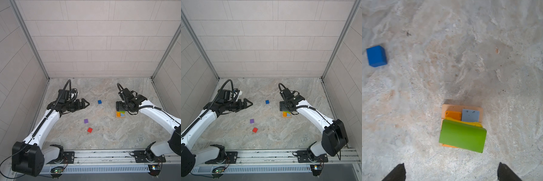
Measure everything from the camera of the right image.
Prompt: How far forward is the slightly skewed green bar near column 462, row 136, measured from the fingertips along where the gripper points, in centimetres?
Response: About 5.6 centimetres.

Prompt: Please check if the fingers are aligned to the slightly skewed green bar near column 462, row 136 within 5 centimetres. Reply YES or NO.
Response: YES.

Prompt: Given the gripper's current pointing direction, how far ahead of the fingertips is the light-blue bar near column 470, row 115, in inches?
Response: About 4.1 inches.

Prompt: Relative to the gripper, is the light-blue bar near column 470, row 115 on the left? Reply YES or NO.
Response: NO.

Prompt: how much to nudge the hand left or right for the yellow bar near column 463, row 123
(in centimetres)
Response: Right 1.8 centimetres.

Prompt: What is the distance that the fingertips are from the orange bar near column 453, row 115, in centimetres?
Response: About 10.8 centimetres.

